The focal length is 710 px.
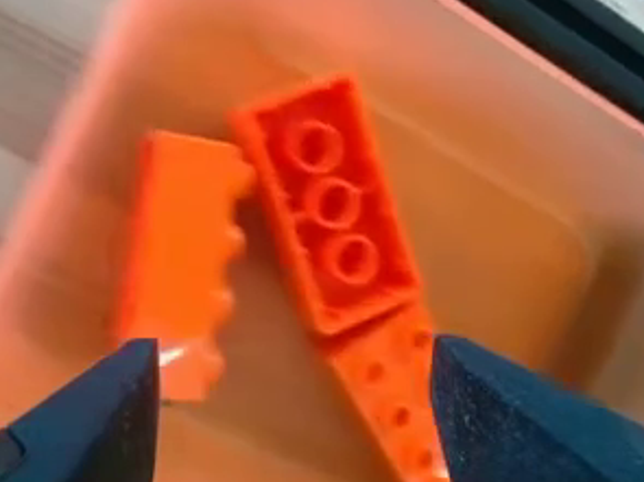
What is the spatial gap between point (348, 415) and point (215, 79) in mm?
112

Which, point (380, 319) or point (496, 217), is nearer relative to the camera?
point (380, 319)

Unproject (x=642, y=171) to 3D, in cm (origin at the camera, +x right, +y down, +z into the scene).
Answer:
(8.1, -1.8, 19.2)

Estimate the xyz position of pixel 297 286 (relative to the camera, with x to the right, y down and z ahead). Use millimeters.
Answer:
(-7, 13, 199)

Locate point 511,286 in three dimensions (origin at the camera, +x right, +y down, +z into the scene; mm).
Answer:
(62, 15, 245)

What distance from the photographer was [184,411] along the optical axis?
207mm

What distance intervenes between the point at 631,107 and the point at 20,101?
18.5 cm

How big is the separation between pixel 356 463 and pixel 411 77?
122 mm

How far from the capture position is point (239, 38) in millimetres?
200

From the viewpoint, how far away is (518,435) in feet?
0.27

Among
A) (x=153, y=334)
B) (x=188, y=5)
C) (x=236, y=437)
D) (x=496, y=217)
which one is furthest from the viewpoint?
(x=496, y=217)

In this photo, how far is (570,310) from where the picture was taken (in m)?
0.26

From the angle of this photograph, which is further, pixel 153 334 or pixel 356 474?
pixel 356 474

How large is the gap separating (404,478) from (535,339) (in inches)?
2.82

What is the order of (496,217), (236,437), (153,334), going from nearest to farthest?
1. (153,334)
2. (236,437)
3. (496,217)

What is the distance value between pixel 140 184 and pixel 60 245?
0.03m

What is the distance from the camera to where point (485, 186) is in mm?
236

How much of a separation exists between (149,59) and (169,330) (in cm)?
7.6

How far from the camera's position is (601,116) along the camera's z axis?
0.17m

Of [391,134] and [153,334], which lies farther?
[391,134]

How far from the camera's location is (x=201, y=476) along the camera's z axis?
0.696ft

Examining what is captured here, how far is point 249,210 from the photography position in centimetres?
20.7

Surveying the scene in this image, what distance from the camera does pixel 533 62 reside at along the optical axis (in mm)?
159
